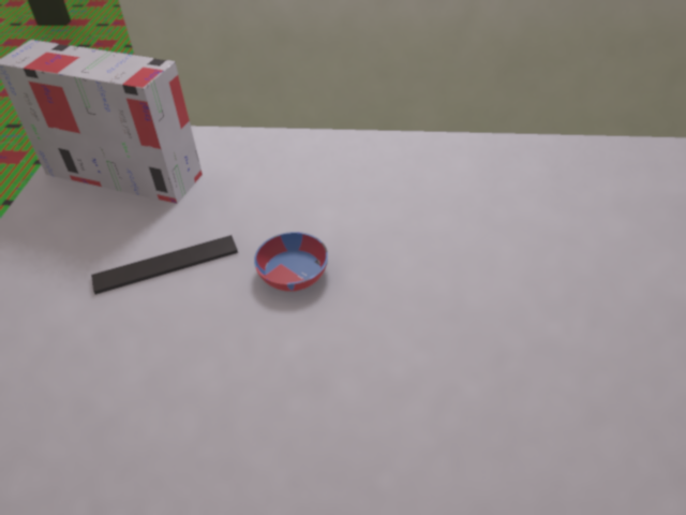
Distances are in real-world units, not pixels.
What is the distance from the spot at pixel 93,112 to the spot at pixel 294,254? 10 in
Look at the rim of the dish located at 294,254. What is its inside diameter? 3 in
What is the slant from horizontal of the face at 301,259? 0°
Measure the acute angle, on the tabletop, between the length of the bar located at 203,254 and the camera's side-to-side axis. 22°
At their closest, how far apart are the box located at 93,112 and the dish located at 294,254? 5 in
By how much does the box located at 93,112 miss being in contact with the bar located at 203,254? 3 in
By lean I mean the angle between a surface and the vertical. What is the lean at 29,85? 0°
